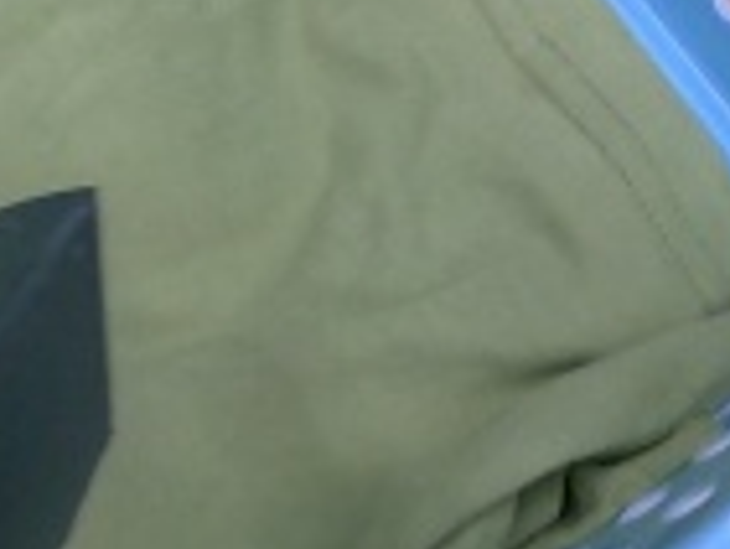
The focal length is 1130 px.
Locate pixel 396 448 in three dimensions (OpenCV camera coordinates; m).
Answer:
(0.005, 0.026, 0.173)

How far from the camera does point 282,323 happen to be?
186 mm

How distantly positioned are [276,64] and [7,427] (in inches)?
5.59

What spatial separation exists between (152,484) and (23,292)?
9.6cm

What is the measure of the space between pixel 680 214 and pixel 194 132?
87 millimetres

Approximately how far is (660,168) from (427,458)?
2.60 inches

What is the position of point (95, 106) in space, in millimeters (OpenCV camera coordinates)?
(-49, -31, 202)

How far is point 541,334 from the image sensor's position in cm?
17.8

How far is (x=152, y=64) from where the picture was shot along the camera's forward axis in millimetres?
206

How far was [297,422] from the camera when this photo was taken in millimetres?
175

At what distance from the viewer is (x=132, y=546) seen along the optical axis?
0.557 ft

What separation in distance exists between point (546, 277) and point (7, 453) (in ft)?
0.389

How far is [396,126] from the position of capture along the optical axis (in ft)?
0.674

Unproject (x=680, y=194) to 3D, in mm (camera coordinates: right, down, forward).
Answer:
(54, -14, 193)

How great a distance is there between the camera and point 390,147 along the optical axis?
20.3cm

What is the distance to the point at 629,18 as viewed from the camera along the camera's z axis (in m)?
0.242

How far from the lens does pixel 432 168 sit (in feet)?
0.655

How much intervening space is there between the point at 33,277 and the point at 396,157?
0.123 m
